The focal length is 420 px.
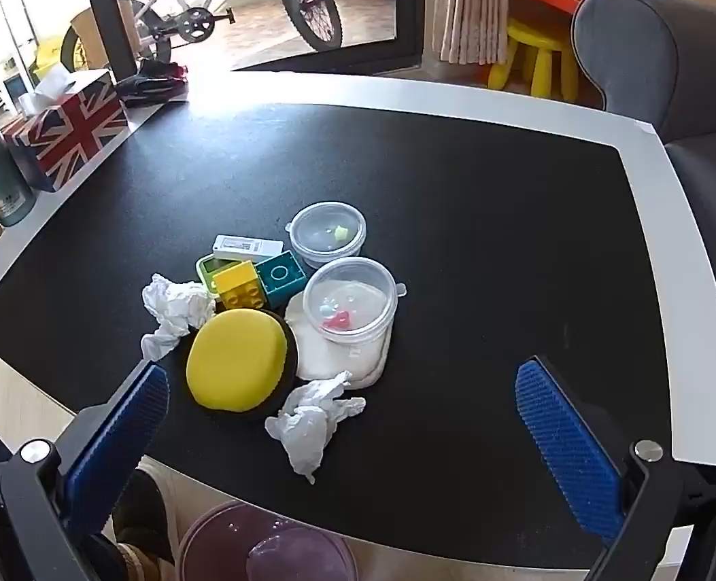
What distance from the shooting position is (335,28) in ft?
5.258

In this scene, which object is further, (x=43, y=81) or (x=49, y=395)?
(x=43, y=81)

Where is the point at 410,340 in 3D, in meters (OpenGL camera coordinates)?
(0.036, -0.035, -0.288)

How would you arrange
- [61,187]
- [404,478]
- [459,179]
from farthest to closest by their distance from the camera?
[61,187] > [459,179] > [404,478]

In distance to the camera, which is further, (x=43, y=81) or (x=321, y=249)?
(x=43, y=81)

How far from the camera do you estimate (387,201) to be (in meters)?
0.375

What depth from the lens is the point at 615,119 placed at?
45.5cm

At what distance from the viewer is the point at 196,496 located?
2.041ft

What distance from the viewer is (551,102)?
0.479 m

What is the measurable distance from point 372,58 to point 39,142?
4.483 feet

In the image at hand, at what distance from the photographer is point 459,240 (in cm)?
34.1

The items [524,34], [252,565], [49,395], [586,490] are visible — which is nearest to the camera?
[586,490]

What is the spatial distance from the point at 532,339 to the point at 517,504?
118 millimetres

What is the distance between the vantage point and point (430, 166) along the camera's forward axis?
0.405 meters

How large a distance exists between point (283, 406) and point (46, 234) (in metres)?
0.362

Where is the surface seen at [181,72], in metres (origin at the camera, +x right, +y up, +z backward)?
(-0.287, 0.351, -0.570)

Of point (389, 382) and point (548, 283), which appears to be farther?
point (548, 283)

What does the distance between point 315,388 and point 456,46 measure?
134.8 centimetres

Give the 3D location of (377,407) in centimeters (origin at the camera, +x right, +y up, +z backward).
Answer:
(1.3, -7.5, -26.0)

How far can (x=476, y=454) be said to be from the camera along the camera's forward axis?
236mm

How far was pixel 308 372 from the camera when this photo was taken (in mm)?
261

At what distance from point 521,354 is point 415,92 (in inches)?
15.21

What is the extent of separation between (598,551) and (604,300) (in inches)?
7.56
